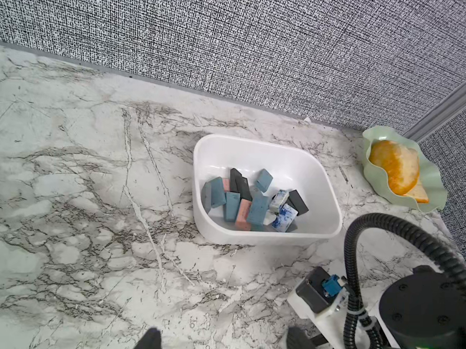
> Sideways adjustment for the teal-blue eraser at (216, 183)?
Roughly 0.2 inches to the left for the teal-blue eraser at (216, 183).
> aim check on the white storage box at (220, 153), tolerance 2 inches
Reply YES or NO.
YES.
> What's the approach distance from the fingertips to the teal-blue eraser at (216, 183)?
11.6 inches in the pointing direction.
> how far forward must the claw go to be level with the white storage box
About 13.2 inches, forward only.
